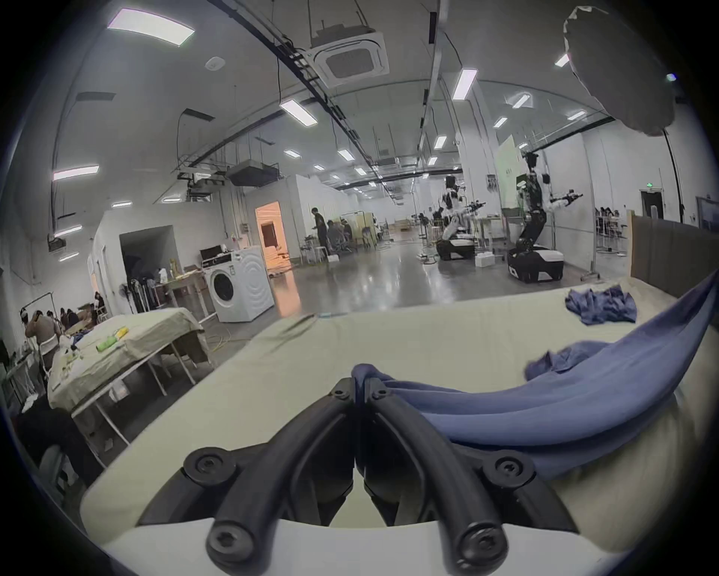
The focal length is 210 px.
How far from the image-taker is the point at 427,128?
5.946 m

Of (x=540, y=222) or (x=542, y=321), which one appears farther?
(x=540, y=222)

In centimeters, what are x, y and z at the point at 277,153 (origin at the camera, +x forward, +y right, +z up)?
(635.5, -298.3, 491.4)

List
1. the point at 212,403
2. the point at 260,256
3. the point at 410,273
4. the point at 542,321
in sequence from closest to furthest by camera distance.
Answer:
the point at 212,403 → the point at 542,321 → the point at 260,256 → the point at 410,273

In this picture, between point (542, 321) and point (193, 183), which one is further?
point (193, 183)

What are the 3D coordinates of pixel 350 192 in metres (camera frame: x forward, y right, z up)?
(7.210, -0.318, 3.490)

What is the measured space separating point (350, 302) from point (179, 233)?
6202mm

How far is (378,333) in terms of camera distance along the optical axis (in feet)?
2.189

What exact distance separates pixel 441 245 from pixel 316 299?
2.451m

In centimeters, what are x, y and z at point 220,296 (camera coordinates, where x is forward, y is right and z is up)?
(228.3, -172.0, -8.8)

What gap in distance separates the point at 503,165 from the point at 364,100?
16.048 ft

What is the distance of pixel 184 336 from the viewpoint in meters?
1.064

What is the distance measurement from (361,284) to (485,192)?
4569 mm

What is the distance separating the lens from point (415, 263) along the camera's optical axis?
13.364 feet

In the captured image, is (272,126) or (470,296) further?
(272,126)

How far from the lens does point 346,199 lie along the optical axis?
7224 mm

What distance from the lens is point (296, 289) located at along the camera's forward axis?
3687 mm

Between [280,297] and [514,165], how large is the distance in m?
4.593

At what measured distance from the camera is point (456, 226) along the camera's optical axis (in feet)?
11.741

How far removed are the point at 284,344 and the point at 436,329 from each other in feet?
1.675

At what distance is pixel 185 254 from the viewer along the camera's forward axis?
5.135 meters

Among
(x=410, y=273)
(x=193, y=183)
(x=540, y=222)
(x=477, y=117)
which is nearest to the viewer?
(x=540, y=222)

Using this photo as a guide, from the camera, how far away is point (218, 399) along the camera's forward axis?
0.426 m
